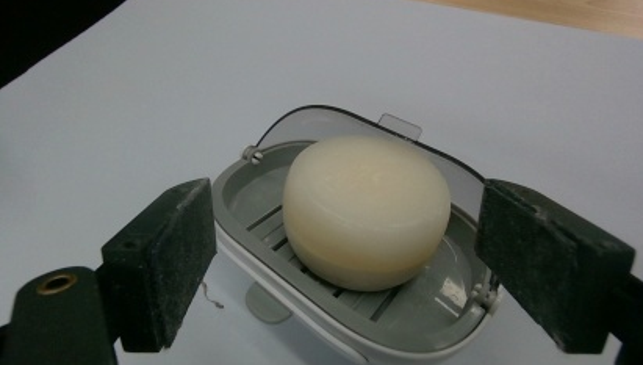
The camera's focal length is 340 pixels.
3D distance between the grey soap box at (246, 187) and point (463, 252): 10.3 centimeters.
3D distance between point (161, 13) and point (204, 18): 6.0 centimeters.
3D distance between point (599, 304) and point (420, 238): 5.7 centimeters.
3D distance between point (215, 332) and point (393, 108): 17.8 centimeters.
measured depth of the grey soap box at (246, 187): 16.9 centimeters.
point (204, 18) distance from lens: 35.2 centimeters.
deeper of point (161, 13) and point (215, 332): Point (161, 13).
